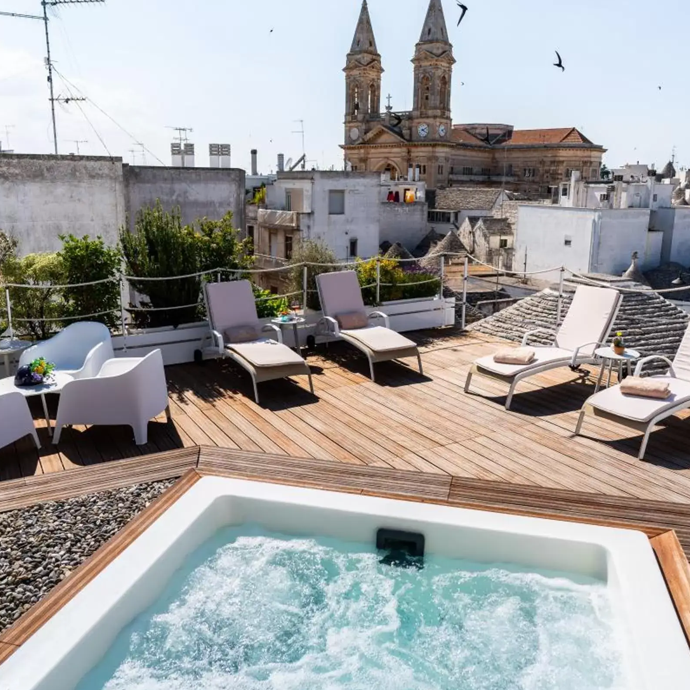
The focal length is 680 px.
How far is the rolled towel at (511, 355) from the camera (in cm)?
580.1
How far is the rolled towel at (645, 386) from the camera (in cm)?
494.9
